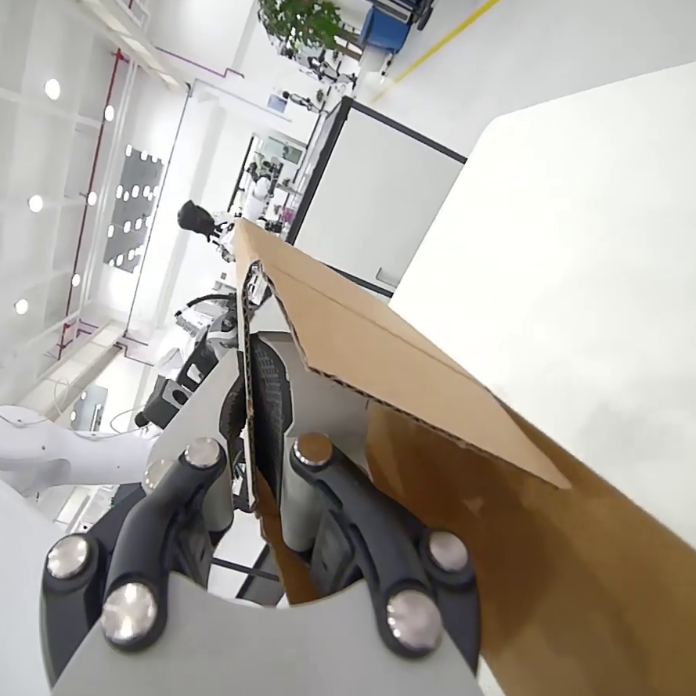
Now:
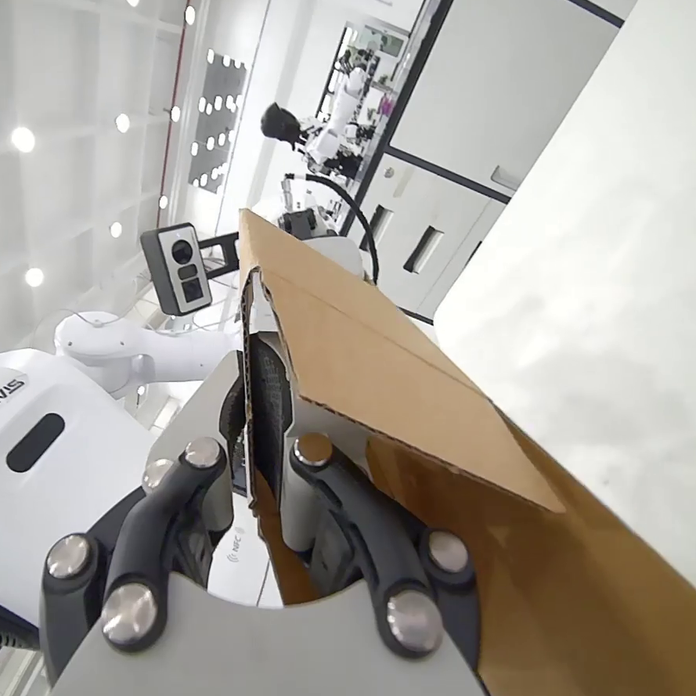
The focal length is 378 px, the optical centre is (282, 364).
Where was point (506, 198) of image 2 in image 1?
[389, 293]
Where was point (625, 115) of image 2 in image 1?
[468, 239]
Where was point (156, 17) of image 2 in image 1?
[75, 111]
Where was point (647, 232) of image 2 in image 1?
[488, 332]
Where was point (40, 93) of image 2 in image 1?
out of view
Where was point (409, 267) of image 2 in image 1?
hidden
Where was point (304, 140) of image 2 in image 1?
[218, 233]
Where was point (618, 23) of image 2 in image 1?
[463, 160]
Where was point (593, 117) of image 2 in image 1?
[447, 238]
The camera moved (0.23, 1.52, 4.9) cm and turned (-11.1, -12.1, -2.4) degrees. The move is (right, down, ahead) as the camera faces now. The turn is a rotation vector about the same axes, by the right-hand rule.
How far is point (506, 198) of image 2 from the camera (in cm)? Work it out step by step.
Match in image 1: (389, 293)
Lens distortion: too large to triangulate
Depth by eye ≈ 79.4 cm
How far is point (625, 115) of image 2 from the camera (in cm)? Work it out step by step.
Match in image 1: (468, 239)
Lens distortion: too large to triangulate
Depth by eye ≈ 38.6 cm
